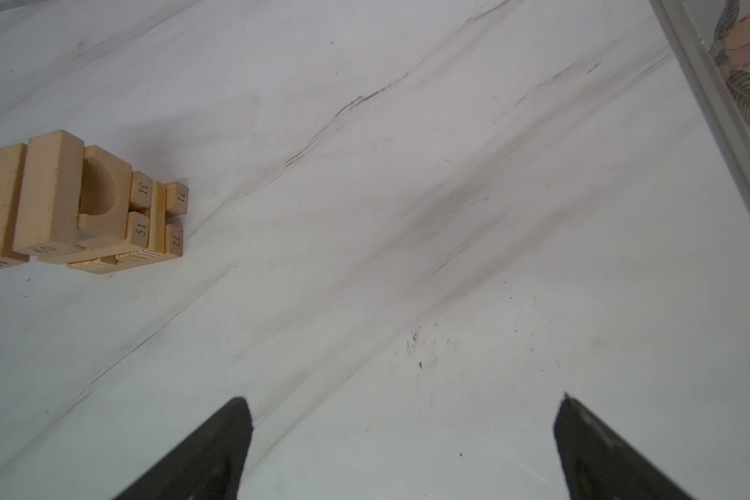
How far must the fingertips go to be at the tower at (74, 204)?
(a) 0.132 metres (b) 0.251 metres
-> b
